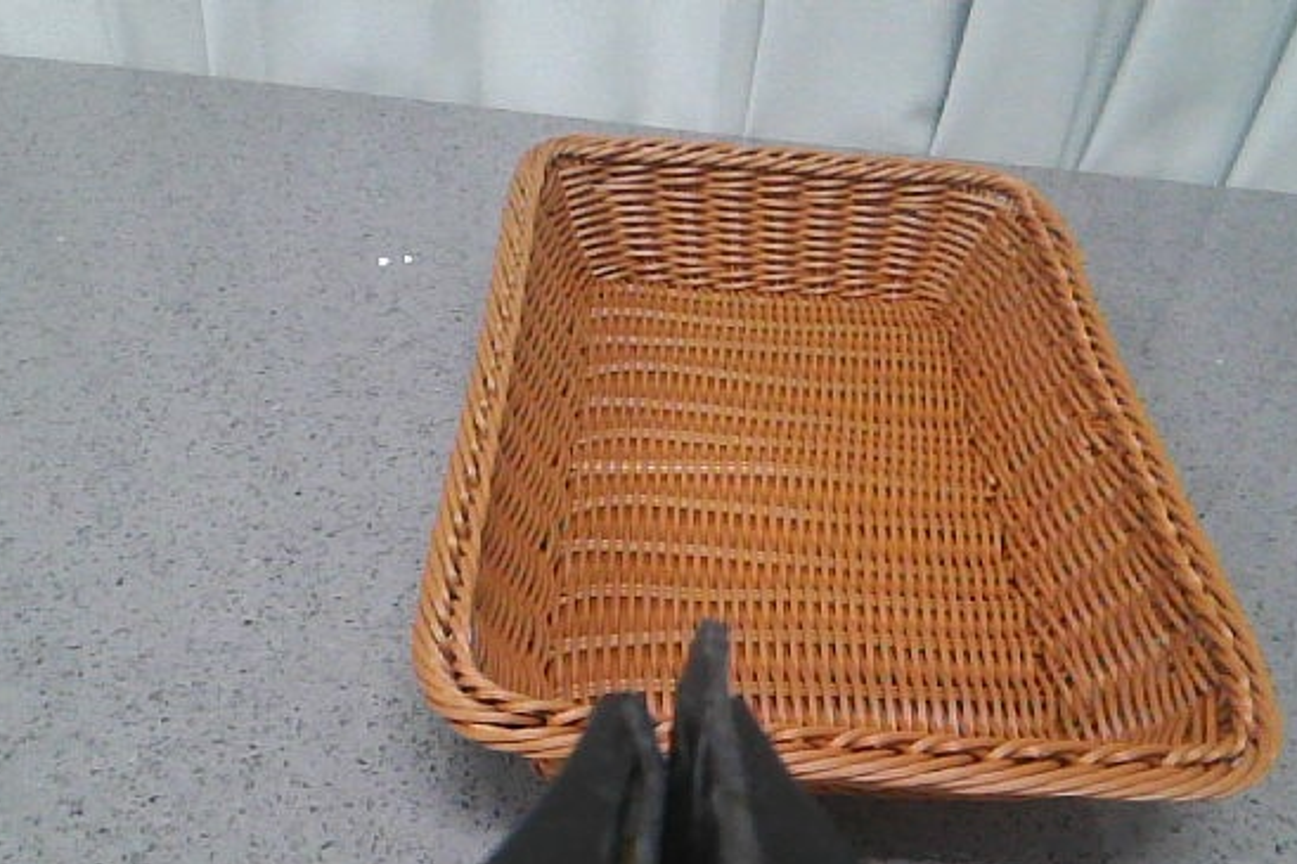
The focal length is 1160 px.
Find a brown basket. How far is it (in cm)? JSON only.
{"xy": [805, 396], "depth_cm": 49.7}
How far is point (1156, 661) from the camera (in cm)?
36.1
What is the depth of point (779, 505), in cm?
44.1
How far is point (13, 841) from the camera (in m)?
0.33
